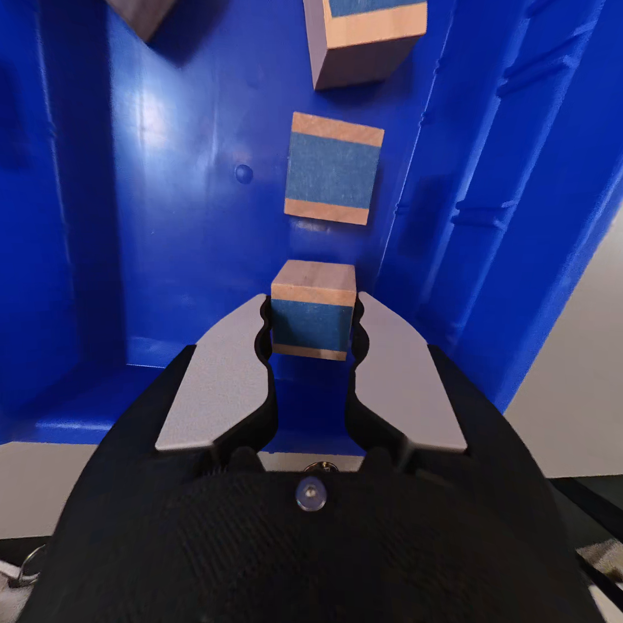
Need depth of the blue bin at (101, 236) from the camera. ~5.8 inches
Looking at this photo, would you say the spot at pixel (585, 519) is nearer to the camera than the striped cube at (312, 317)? no
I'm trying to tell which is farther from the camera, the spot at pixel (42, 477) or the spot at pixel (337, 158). the spot at pixel (42, 477)
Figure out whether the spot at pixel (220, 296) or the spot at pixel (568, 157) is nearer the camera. the spot at pixel (568, 157)
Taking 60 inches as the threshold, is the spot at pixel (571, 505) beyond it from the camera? no
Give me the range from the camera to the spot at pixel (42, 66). ~4.6 inches
